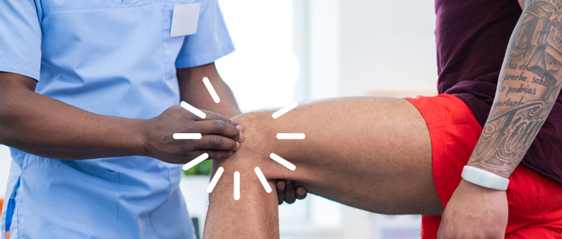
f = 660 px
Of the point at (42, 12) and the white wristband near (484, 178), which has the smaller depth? the white wristband near (484, 178)
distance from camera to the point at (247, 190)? around 103.3 centimeters
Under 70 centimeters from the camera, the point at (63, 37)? no
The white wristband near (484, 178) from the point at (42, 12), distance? around 83.2 centimeters
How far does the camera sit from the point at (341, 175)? around 105.2 centimeters
